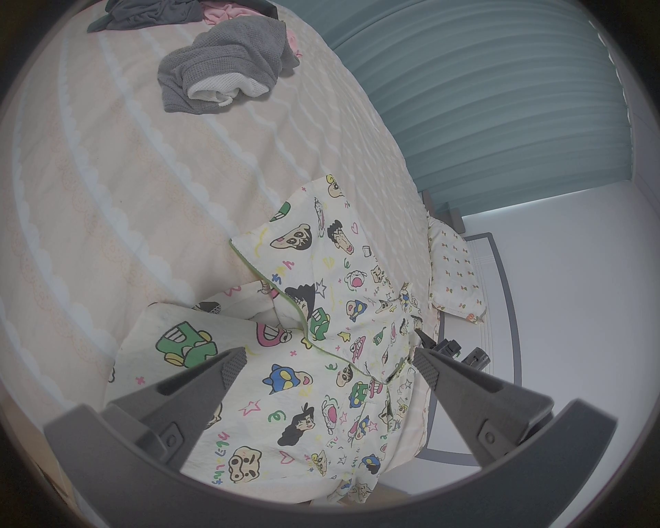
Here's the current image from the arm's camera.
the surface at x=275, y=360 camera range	17.5 cm
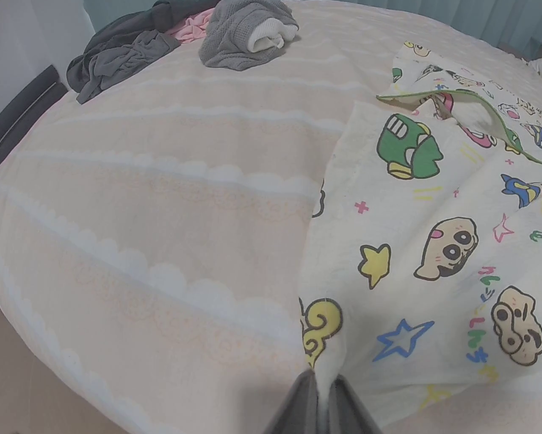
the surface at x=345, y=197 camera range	11.6 cm
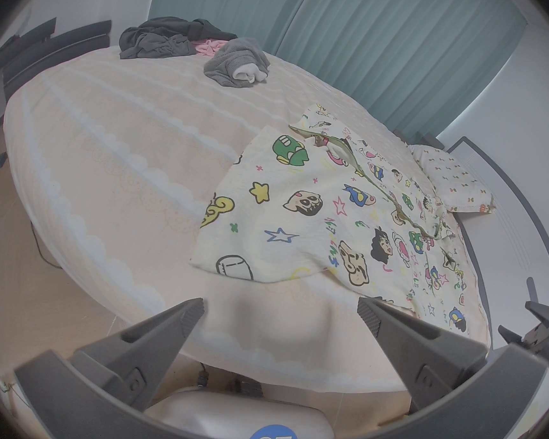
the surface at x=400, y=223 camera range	25.3 cm
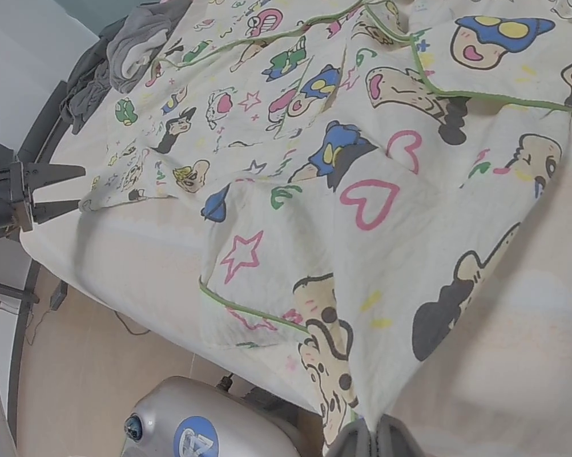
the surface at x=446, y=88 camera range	12.5 cm
